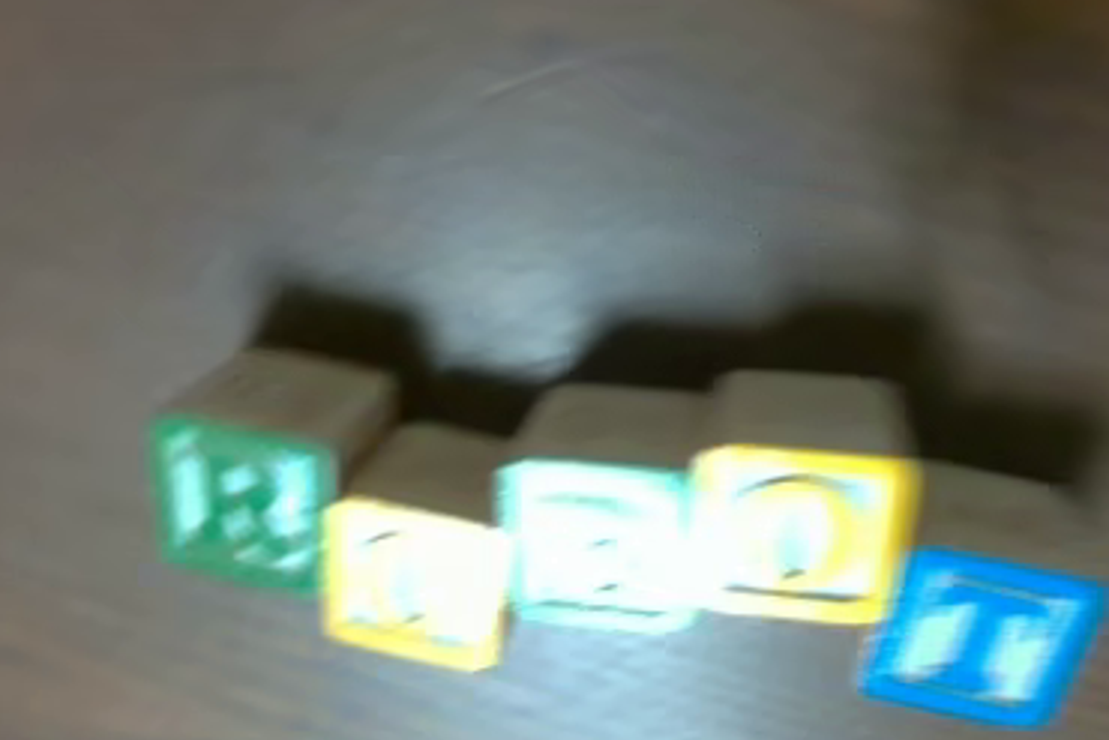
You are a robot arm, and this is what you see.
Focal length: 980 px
open gripper how much for the yellow-faced cube at pixel (415, 543) in cm? Digits only.

3.1

the depth at the yellow-faced cube at pixel (415, 543) in cm? Digits only.

15.9

